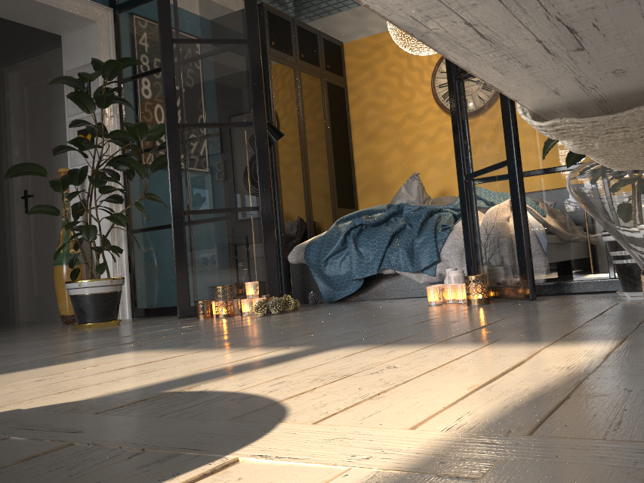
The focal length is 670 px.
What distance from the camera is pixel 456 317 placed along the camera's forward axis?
2.64 metres

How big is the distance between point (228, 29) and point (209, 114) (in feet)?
1.91

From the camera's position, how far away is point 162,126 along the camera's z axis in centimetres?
444

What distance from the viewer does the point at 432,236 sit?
13.6 feet

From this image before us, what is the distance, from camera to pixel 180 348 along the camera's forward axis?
2.33 m

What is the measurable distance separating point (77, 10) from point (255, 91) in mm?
1592

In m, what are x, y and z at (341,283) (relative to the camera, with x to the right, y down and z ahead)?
(0.13, 0.28, 4.53)

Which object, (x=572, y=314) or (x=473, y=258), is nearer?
(x=572, y=314)

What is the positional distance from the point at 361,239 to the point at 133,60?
1.90m

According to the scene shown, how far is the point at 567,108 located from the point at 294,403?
0.74 m

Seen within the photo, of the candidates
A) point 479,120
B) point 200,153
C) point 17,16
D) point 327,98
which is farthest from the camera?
point 327,98

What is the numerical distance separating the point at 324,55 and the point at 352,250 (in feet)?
9.76

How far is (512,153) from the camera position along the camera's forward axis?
121 inches

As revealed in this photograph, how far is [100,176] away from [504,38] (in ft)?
13.7

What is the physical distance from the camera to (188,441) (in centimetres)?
96

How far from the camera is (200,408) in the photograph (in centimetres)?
121

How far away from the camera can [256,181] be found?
4306mm

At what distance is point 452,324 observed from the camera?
7.65 feet

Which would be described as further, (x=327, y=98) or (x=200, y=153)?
(x=327, y=98)

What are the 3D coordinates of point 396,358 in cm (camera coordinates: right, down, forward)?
(18, 28, 161)

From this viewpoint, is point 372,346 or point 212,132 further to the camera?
point 212,132

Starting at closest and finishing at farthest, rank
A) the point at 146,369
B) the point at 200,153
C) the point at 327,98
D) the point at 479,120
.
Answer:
the point at 146,369
the point at 479,120
the point at 200,153
the point at 327,98

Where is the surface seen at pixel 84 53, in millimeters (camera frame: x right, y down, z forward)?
(-1800, -1428, 5040)
